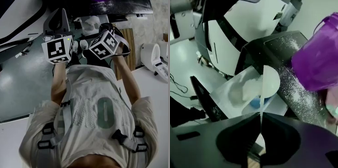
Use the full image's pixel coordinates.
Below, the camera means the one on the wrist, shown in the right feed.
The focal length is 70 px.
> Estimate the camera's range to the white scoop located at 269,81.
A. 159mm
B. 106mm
B
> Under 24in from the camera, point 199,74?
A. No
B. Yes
A
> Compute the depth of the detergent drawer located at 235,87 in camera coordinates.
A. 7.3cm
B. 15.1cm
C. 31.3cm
B
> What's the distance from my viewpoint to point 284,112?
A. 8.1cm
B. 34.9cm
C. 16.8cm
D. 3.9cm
C
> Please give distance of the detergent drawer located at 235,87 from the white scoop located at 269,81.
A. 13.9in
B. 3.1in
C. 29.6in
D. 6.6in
B
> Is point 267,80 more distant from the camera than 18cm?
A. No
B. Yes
A
